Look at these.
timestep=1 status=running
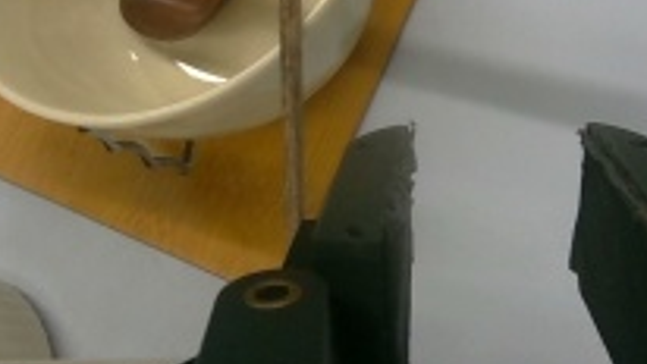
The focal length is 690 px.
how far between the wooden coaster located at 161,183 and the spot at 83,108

4.9 centimeters

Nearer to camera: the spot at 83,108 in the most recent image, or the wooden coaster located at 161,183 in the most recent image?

the spot at 83,108 in the most recent image

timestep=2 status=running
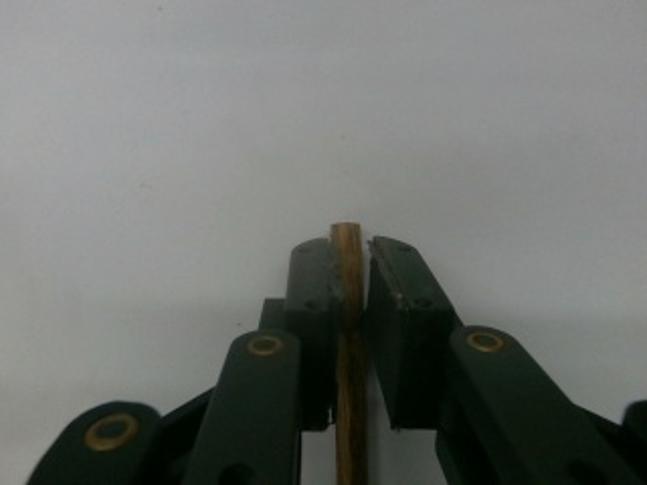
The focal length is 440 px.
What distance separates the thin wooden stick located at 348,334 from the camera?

9.2 centimeters

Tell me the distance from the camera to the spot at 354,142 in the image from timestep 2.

11.9 centimeters

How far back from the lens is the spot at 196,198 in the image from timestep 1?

23.2 centimeters

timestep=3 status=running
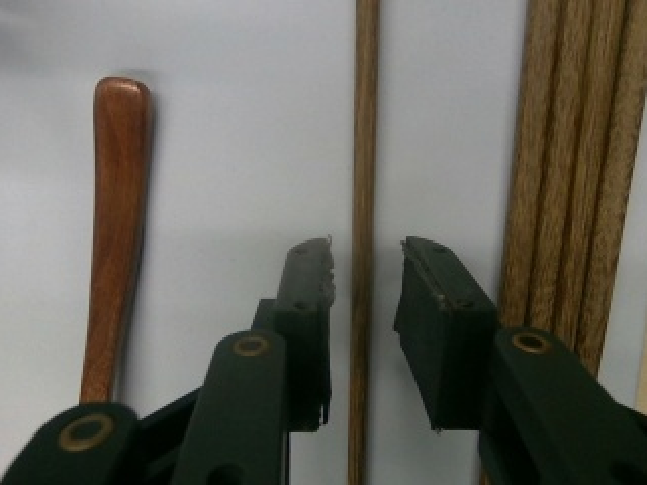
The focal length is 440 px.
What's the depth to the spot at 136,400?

13.4 centimeters

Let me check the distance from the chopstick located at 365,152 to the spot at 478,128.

3.0 centimeters

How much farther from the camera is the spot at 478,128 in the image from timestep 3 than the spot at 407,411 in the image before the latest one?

3.9 centimeters

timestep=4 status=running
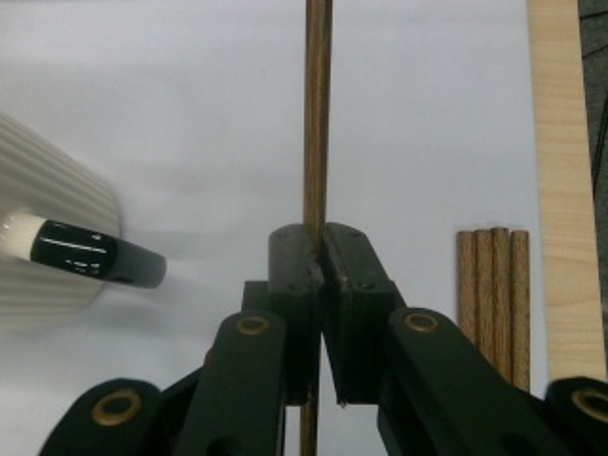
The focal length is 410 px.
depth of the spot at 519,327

18.0 centimeters

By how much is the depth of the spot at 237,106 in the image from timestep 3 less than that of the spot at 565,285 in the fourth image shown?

8.8 centimeters

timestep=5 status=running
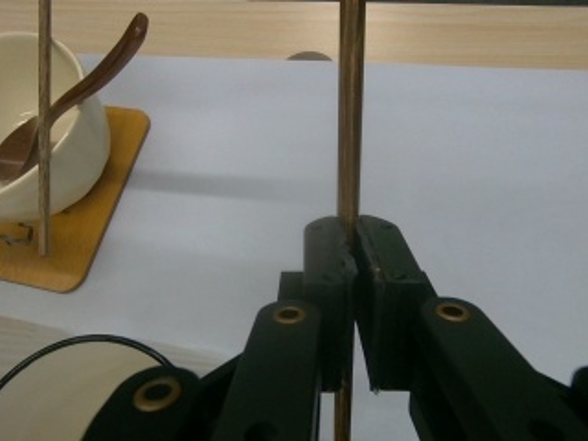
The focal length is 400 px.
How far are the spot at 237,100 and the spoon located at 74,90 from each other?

11.3 centimeters

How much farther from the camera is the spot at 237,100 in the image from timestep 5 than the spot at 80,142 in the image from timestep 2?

17.9 centimeters

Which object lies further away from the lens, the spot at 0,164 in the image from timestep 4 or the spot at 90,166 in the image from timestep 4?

the spot at 90,166 in the image from timestep 4

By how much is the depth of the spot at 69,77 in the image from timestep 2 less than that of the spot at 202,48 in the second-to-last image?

9.8 centimeters

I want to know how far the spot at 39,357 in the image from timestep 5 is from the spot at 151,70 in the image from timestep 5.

24.5 centimeters

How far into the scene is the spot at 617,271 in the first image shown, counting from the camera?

8.2 centimeters

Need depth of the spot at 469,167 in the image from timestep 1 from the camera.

21.0 centimeters

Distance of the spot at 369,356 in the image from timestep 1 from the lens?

7.9 centimeters

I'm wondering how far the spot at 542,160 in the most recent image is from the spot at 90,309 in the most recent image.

30.2 centimeters

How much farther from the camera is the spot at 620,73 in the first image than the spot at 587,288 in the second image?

8.8 centimeters

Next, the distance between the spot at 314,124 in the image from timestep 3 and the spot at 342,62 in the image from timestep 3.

1.8 centimeters

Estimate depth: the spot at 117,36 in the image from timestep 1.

23.7 centimeters

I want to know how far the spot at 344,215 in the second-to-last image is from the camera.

19.9 centimeters

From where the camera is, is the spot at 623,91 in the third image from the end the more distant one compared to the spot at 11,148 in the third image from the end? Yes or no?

no

